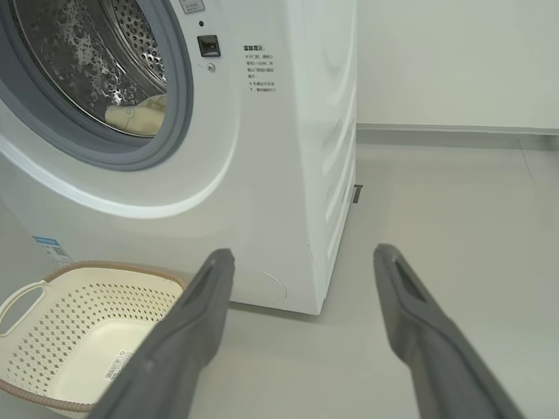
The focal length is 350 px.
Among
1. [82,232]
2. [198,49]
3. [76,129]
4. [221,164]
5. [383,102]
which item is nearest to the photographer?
[198,49]

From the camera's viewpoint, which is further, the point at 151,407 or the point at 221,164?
the point at 221,164

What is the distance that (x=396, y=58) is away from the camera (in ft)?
2.907

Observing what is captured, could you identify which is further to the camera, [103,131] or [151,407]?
[103,131]

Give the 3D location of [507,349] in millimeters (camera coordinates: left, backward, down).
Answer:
(-367, -542, 227)

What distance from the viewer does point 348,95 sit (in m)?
0.657

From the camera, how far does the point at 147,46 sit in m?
0.736

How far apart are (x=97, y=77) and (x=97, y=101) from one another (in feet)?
0.195

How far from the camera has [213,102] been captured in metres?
0.419

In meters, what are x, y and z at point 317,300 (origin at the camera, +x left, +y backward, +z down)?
(-0.062, -0.581, 0.151)

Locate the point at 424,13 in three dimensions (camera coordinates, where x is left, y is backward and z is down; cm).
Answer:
(-33.9, -80.8, -45.9)

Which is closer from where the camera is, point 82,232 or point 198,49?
point 198,49

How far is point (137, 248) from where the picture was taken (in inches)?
25.15

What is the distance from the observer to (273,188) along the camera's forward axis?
0.449m

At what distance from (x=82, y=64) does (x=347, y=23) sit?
460 mm

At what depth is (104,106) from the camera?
24.47 inches

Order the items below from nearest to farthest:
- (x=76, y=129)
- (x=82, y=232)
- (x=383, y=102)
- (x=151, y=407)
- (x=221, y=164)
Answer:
(x=151, y=407)
(x=221, y=164)
(x=76, y=129)
(x=82, y=232)
(x=383, y=102)

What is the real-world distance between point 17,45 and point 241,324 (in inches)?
21.84

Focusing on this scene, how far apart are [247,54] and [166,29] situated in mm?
96

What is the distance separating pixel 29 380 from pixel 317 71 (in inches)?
25.18

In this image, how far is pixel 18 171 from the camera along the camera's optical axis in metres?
0.594

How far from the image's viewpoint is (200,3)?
349 millimetres

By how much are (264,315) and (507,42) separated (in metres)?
0.830
